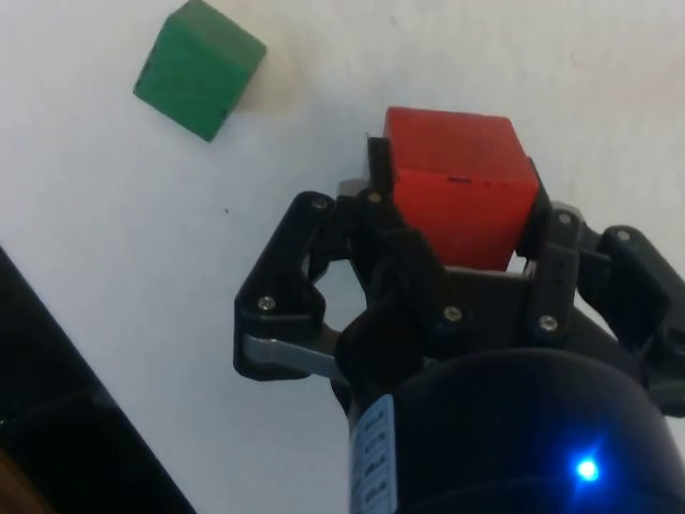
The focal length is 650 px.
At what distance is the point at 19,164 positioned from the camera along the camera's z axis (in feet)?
1.469

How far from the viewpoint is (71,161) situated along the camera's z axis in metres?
0.442

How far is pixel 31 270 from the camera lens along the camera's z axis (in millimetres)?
498

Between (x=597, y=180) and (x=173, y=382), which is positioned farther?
(x=173, y=382)

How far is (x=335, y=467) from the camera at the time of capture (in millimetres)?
585

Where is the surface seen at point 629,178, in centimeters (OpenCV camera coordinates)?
(17.7, -5.6, 40.6)

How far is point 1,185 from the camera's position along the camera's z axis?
0.459 meters

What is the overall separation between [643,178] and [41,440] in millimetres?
1628

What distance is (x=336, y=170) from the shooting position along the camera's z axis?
0.423m

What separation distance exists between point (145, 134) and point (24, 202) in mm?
113

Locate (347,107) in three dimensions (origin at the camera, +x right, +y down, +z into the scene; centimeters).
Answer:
(0.2, -9.9, 39.9)

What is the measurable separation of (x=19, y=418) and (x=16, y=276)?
127.5 centimetres

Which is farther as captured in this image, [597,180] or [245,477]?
[245,477]

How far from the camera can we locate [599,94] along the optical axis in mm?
380

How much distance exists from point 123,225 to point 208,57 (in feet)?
0.559

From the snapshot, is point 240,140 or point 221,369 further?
point 221,369

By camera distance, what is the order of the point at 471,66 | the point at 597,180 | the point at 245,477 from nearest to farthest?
the point at 471,66, the point at 597,180, the point at 245,477

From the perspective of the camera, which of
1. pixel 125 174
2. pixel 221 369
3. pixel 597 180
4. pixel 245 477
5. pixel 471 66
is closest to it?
pixel 471 66

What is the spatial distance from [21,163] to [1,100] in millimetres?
44

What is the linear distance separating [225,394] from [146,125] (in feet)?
0.778

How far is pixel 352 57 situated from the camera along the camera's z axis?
383 mm

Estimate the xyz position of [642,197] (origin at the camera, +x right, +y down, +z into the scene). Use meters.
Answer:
(0.187, -0.045, 0.413)

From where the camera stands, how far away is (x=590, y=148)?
39.8 cm
